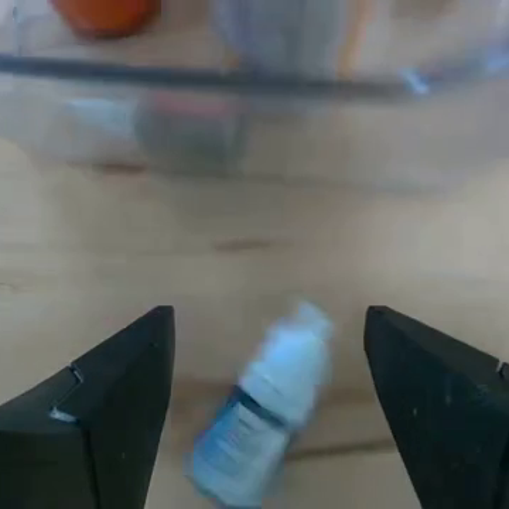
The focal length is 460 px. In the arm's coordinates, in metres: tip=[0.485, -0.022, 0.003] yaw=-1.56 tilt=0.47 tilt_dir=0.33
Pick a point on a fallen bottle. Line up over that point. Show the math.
Fallen bottle: pixel (267, 396)
Where the gripper would land: (284, 328)
Gap right in the picture ≈ -0.003 m
Gap up in the picture ≈ -0.016 m
Picture right, in the arm's axes = (cos(yaw), sin(yaw)) = (cos(-1.56), sin(-1.56)) = (0.011, -1.000)
Picture up, in the arm's axes = (-sin(yaw), cos(yaw)) = (1.000, 0.011)
Move = gap right * picture right + gap up * picture up = -0.003 * (0.011, -1.000) + (-0.016) * (1.000, 0.011) = (-0.016, 0.003) m
Target = tip + move = (0.485, -0.022) + (-0.016, 0.003) = (0.469, -0.019) m
Distance to move = sqrt((-0.016)^2 + 0.003^2) = 0.016 m
Lined up before the move (within 0.02 m)? 0.016 < 0.02, so yes
